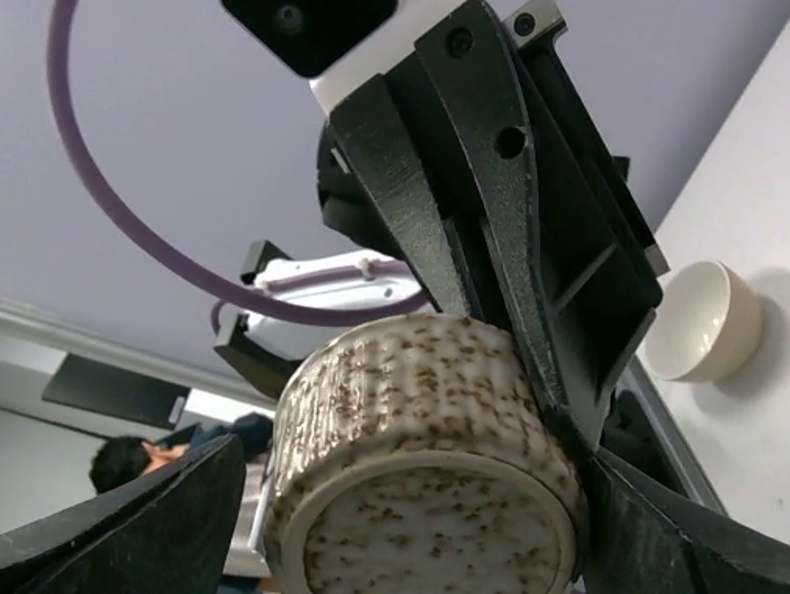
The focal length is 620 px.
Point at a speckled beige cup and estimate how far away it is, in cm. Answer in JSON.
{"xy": [423, 532], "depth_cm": 11.8}
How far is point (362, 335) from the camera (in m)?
0.133
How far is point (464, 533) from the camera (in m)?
0.119
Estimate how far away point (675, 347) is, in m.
0.606
